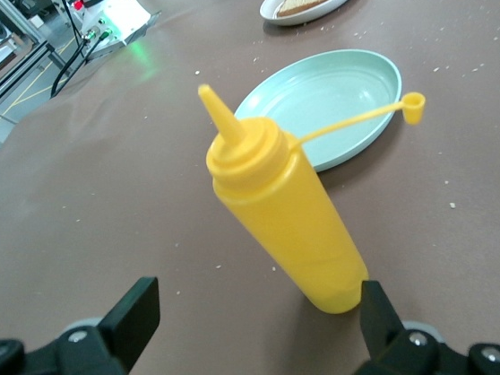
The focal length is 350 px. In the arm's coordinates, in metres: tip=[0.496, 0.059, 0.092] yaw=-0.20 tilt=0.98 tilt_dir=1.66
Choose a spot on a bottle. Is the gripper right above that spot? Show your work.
Bottle: pixel (267, 182)
Where the gripper would land: (329, 350)
Offset right in the image ≈ 0.020 m (as if seen from straight overhead; perspective puts the point's pixel left of the landing spot)
Offset up in the image ≈ 0.027 m
Image right, in the arm's axes = (cos(yaw), sin(yaw)) = (cos(-0.20), sin(-0.20)) = (0.980, -0.199)
Image up, in the arm's axes = (-sin(yaw), cos(yaw)) = (0.199, 0.980)
Move = offset right · image right + offset up · image up = 0.020 · (0.980, -0.199) + 0.027 · (0.199, 0.980) = (0.025, 0.022) m
Goal = tip + move = (0.496, 0.059) + (0.025, 0.022) = (0.521, 0.081) m
Distance to move = √(0.025² + 0.022²) = 0.033 m
Lined up (within 0.02 m)? 0.033 ≥ 0.02, so no
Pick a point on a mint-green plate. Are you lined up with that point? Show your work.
Mint-green plate: pixel (326, 88)
Where the gripper would land: (329, 350)
Offset right in the image ≈ 0.030 m
Offset up in the image ≈ 0.291 m
Image right, in the arm's axes = (cos(yaw), sin(yaw)) = (cos(-0.20), sin(-0.20)) = (0.980, -0.199)
Image up, in the arm's axes = (-sin(yaw), cos(yaw)) = (0.199, 0.980)
Move = offset right · image right + offset up · image up = 0.030 · (0.980, -0.199) + 0.291 · (0.199, 0.980) = (0.087, 0.279) m
Goal = tip + move = (0.496, 0.059) + (0.087, 0.279) = (0.583, 0.338) m
Distance to move = √(0.087² + 0.279²) = 0.292 m
Lined up (within 0.02 m)? 0.292 ≥ 0.02, so no
